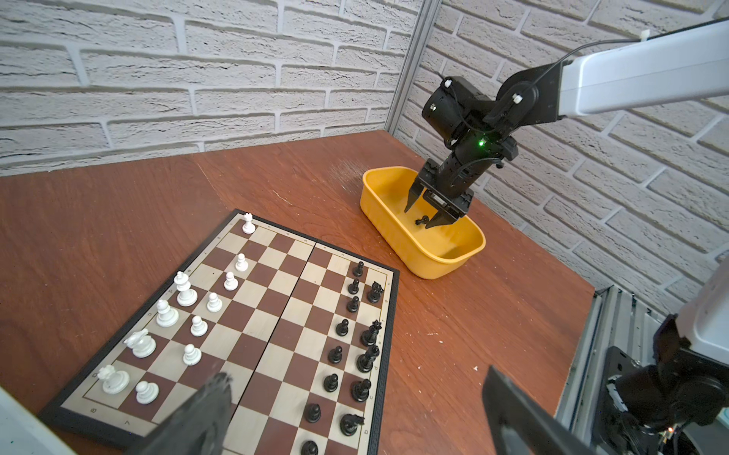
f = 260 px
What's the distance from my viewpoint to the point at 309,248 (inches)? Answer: 16.1 inches
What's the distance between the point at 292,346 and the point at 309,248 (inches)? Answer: 5.9 inches
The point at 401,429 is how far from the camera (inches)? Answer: 11.4 inches
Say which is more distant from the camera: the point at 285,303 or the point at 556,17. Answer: the point at 556,17
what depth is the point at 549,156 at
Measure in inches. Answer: 24.3 inches
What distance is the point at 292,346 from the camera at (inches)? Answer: 11.9 inches
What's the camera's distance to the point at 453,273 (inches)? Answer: 19.3 inches
